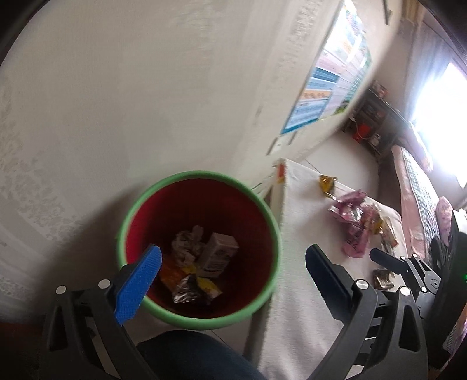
The distance from the camera to the small carton is 36 centimeters.
A string stretched from the small carton at (221, 247) to the white cloth at (302, 330) would measure 23 centimeters.
Width-wise, the small carton comes in at 6 centimeters.
Along the camera's viewing axis, the white cloth at (302, 330) is 21 centimeters out.
